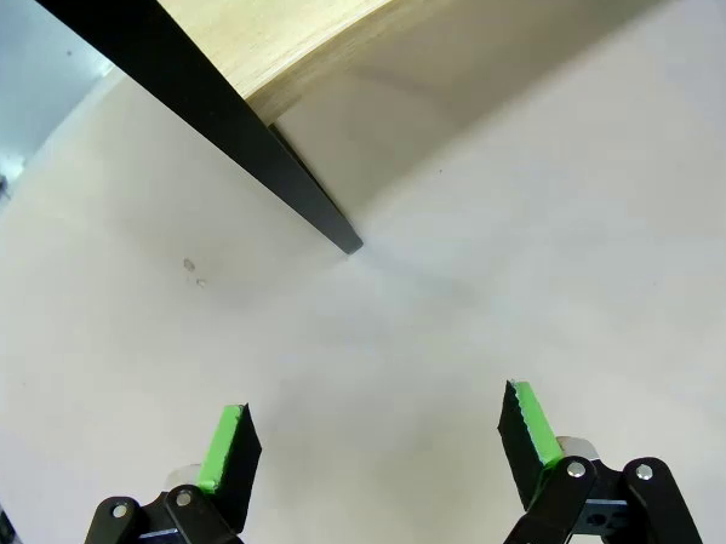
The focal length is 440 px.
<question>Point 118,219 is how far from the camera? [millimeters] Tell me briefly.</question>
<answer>The distance from the camera to point 118,219 is 273 mm.</answer>
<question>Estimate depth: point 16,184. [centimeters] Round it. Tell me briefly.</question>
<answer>Seen from the camera, point 16,184 lies at a depth of 29 cm.</answer>
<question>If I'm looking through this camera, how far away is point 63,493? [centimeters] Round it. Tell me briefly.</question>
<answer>Point 63,493 sits 25 cm from the camera.</answer>
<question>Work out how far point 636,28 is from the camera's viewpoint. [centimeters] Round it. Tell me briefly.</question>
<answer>Seen from the camera, point 636,28 lies at a depth of 26 cm.</answer>
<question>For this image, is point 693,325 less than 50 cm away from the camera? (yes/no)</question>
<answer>Yes</answer>
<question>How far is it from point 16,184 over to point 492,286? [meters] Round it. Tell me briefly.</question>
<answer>The Euclidean distance from point 16,184 to point 492,286 measures 0.39 m.</answer>
